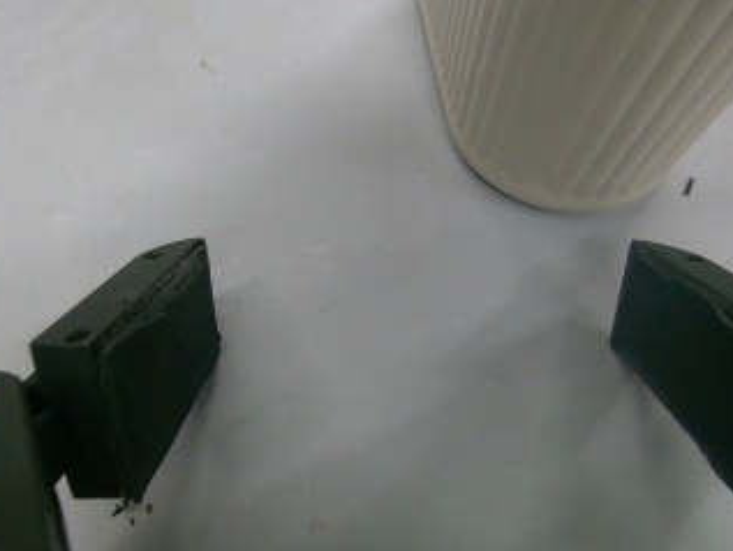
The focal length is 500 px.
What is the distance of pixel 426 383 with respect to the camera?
0.328 ft

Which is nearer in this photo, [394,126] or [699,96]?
[699,96]

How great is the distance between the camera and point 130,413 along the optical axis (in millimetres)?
64

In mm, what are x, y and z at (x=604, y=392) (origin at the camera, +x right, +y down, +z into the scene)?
(48, 23, 99)

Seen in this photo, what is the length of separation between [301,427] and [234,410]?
1.3 centimetres

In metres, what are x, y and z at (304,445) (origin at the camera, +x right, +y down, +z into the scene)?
(-0.012, 0.032, 0.095)

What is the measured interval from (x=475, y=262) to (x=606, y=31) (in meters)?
0.05

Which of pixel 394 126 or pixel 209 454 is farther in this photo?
pixel 394 126

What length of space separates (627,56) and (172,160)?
0.324 ft

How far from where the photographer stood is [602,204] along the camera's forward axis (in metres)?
0.11

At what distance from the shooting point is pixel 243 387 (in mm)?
100

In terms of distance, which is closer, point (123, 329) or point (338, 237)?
point (123, 329)

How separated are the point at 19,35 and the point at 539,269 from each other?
0.15 meters

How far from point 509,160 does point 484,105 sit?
1.3 cm

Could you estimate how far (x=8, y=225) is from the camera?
11.5cm

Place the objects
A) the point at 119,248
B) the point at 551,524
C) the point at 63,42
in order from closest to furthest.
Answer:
the point at 551,524 < the point at 119,248 < the point at 63,42

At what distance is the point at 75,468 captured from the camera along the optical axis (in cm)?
6.3

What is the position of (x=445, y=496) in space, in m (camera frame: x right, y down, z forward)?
(0.014, 0.041, 0.091)

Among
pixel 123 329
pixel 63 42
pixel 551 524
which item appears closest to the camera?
pixel 123 329

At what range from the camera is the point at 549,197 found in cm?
11.1

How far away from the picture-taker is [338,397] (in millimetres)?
99

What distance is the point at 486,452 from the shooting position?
0.09 metres

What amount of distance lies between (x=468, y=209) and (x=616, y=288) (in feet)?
0.12
